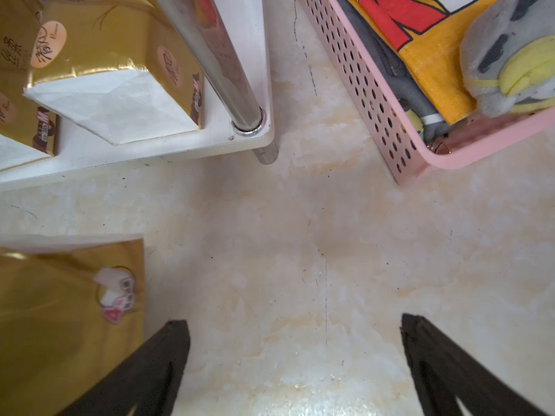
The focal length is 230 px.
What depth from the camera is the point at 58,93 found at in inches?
6.33

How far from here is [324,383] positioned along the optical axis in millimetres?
205

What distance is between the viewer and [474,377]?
61 millimetres

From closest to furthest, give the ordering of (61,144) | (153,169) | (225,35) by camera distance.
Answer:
(225,35) → (61,144) → (153,169)

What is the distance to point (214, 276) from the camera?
0.814ft

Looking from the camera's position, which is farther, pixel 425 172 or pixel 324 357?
pixel 324 357

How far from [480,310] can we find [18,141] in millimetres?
417

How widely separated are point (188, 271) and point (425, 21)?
308mm

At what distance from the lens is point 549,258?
0.190 m

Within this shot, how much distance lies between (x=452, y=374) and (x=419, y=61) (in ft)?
0.662

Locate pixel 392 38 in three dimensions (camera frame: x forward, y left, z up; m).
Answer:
(0.188, -0.097, 0.134)

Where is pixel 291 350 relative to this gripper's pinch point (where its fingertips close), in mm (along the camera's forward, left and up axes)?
(121, -7, -74)

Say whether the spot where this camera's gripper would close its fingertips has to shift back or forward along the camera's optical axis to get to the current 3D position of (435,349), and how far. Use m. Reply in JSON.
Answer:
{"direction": "back", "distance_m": 0.021}

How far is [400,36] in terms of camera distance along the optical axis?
0.186m

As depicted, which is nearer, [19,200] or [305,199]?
[305,199]

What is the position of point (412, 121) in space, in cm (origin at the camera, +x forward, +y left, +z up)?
(18.7, -11.4, 6.8)

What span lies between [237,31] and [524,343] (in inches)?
14.41

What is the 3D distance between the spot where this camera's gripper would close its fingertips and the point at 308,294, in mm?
135

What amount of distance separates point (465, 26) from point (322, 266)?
0.224m

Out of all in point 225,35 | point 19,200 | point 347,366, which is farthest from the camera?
point 19,200

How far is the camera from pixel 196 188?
27.7cm

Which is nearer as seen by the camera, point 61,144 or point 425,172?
point 425,172

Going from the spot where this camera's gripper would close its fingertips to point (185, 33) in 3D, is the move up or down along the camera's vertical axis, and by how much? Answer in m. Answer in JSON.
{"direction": "up", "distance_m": 0.132}

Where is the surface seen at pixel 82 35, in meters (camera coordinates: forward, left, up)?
(0.153, 0.122, 0.101)

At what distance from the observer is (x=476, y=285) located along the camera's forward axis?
198 mm

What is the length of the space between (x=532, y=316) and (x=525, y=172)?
4.88 inches

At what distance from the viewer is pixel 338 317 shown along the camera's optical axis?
0.706 feet
